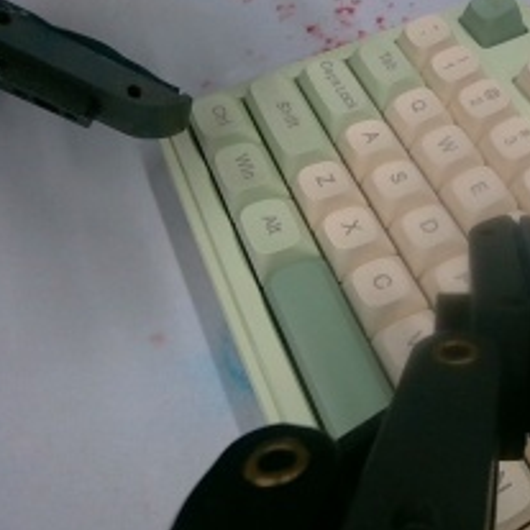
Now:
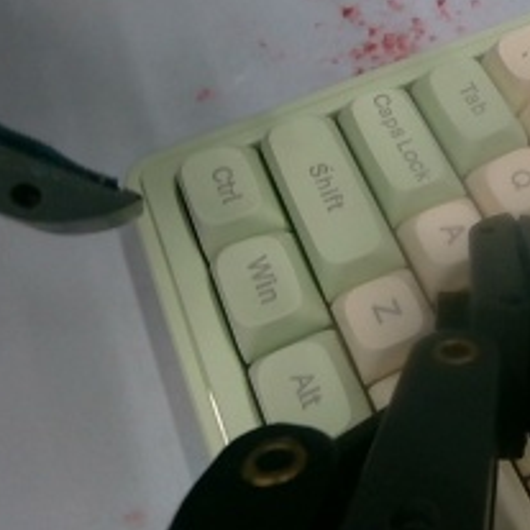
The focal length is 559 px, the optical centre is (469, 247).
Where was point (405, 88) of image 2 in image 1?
[344, 60]
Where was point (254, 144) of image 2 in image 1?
[242, 99]
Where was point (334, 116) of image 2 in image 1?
[296, 80]
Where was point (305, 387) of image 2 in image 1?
[271, 222]
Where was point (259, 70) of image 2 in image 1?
[246, 67]
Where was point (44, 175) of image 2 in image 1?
moved
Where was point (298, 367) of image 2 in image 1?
[266, 211]
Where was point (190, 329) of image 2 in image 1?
[196, 203]
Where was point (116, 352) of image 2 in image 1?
[143, 241]
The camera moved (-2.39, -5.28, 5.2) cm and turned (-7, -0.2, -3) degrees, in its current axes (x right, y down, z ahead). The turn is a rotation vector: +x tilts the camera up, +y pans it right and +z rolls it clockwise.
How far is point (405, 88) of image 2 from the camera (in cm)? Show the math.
In image 1: (344, 60)
Lens distortion: small
Without the rotation = (344, 60) rotated by (7, 0.2, 3) degrees = (352, -26)
Parallax in y = -26 - 88 = -114 px
Pixels from centre = -26 - 247 = -273 px
Depth = (focal length * move down - pixels from centre * move ahead) / parallax = (559 * (-5.28) - (-273) * 5.2) / (-114) = (-2951.52 - (-1419.6)) / (-114) = -1531.92 / (-114) = 13.4 cm
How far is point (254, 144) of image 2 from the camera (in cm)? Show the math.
In image 1: (242, 99)
Lens distortion: small
Without the rotation = (242, 99) rotated by (7, 0.2, 3) degrees = (245, 11)
Parallax in y = 11 - 144 = -133 px
Pixels from centre = 11 - 247 = -236 px
Depth = (focal length * move down - pixels from centre * move ahead) / parallax = (559 * (-5.28) - (-236) * 5.2) / (-133) = (-2951.52 - (-1227.2)) / (-133) = -1724.32 / (-133) = 13.0 cm
